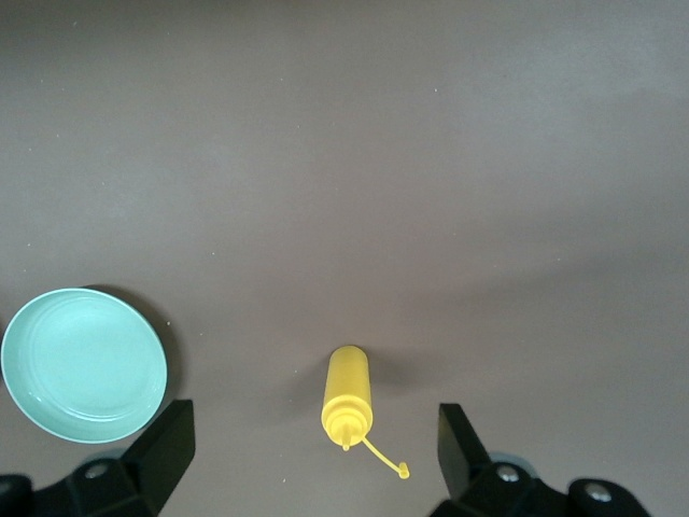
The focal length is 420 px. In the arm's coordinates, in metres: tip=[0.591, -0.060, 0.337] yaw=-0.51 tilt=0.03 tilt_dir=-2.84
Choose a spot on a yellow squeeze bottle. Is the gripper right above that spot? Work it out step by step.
Yellow squeeze bottle: at (347, 395)
Where the gripper would land: (341, 271)
Gap right in the picture ≈ 0.008 m
Gap up in the picture ≈ -0.094 m
Picture right, in the arm's axes = (cos(yaw), sin(yaw)) = (cos(-0.51), sin(-0.51)) = (0.873, -0.488)
Picture up, in the arm's axes = (-sin(yaw), cos(yaw)) = (0.488, 0.873)
Move = gap right × picture right + gap up × picture up = 0.008 × (0.873, -0.488) + (-0.094) × (0.488, 0.873) = (-0.039, -0.086) m
New position = tip + move = (0.591, -0.060) + (-0.039, -0.086) = (0.552, -0.146) m
Length of the move = √((-0.039)² + (-0.086)²) = 0.094 m
Lined up (within 0.02 m)? 0.094 ≥ 0.02, so no
